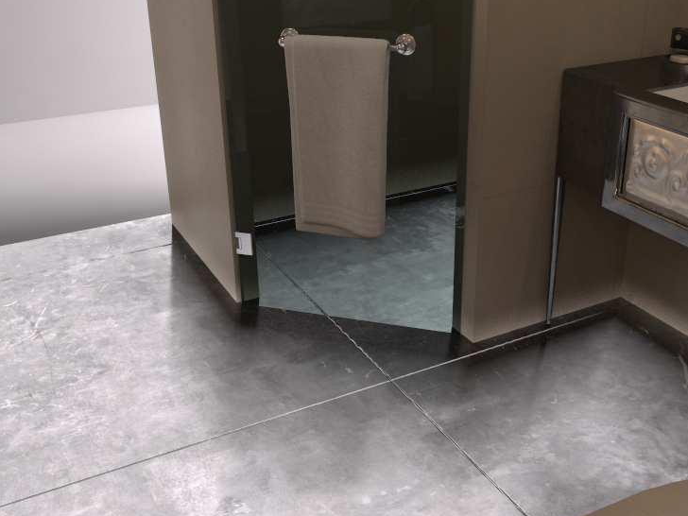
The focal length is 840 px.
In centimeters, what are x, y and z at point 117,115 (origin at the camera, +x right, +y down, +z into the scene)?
(-137, -87, 515)

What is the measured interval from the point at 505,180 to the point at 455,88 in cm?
306

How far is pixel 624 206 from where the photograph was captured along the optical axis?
223 cm

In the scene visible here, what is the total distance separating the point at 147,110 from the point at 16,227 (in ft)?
5.97

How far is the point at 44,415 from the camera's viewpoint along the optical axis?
2.40 m

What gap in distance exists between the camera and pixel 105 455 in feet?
7.33

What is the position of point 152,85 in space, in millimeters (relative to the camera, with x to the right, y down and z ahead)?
(-1203, -1088, 5317)

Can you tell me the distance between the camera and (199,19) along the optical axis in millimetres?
2658

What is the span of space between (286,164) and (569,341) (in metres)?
3.40

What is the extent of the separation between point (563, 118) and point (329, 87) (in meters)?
0.70

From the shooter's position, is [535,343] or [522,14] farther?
[535,343]

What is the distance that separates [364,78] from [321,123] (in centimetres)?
21

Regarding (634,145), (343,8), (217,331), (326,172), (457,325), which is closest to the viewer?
(634,145)

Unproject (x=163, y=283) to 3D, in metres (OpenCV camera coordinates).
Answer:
(-0.66, 0.09, 3.11)

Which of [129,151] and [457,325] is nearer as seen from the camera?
[129,151]

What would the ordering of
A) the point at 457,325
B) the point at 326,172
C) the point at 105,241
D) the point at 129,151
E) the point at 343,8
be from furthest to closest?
the point at 343,8 > the point at 457,325 > the point at 129,151 > the point at 105,241 > the point at 326,172

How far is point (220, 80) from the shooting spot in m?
2.62

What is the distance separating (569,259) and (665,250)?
310 millimetres

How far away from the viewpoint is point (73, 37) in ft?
16.4

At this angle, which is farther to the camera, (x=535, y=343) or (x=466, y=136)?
(x=466, y=136)

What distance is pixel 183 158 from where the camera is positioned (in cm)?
320

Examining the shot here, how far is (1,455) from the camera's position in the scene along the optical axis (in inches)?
88.6

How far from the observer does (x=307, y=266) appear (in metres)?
5.57
